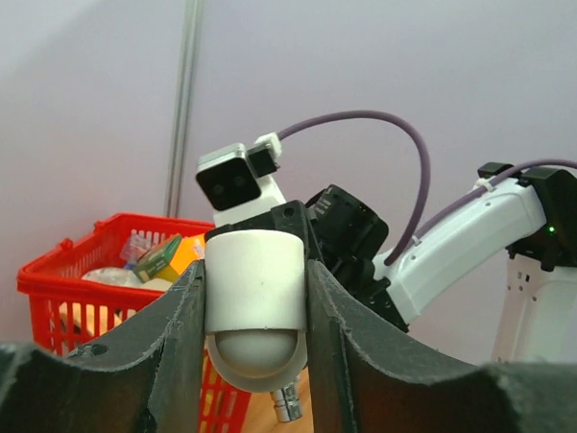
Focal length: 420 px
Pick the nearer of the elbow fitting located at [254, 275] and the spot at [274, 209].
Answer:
The elbow fitting located at [254, 275], I think.
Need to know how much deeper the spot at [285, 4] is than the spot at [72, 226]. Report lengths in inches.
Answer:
4.8 in more distance.
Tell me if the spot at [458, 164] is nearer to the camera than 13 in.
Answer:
no
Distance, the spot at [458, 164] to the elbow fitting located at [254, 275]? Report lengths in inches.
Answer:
It's about 30.1 in.
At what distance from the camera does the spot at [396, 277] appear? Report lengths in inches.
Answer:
15.5 in.
